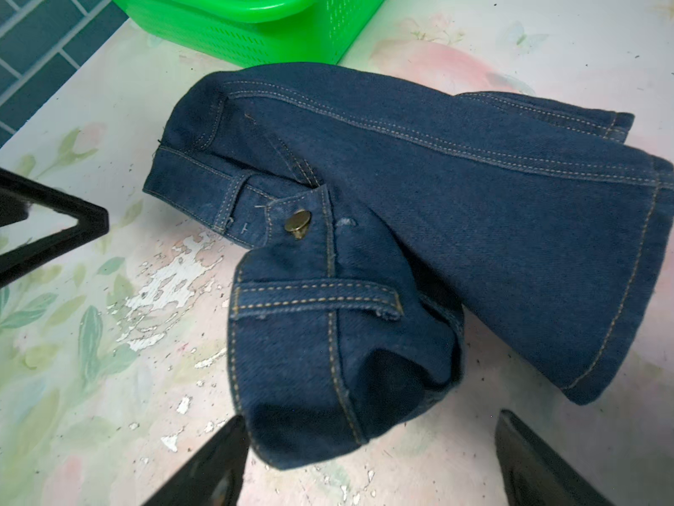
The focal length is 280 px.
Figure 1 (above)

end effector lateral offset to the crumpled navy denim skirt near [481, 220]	69 millimetres right
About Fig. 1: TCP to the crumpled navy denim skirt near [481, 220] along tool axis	98 millimetres
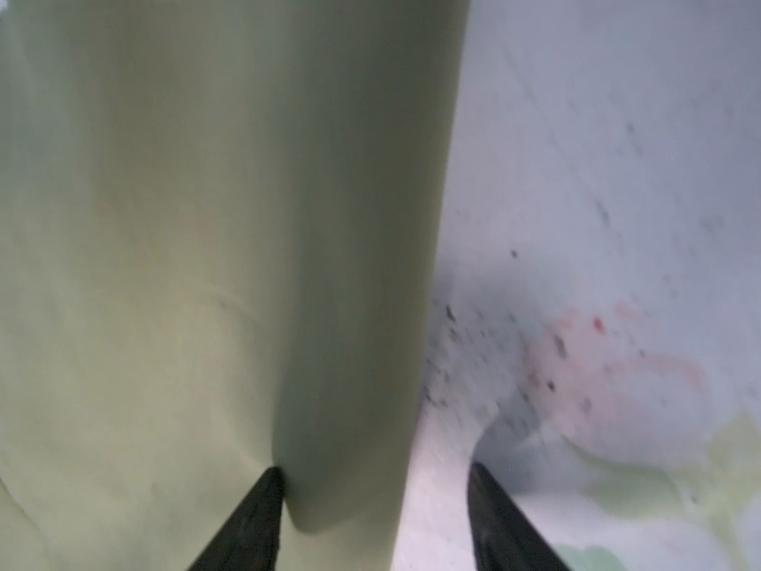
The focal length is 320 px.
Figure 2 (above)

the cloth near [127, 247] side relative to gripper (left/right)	Left
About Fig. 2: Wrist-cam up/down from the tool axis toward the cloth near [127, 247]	Up
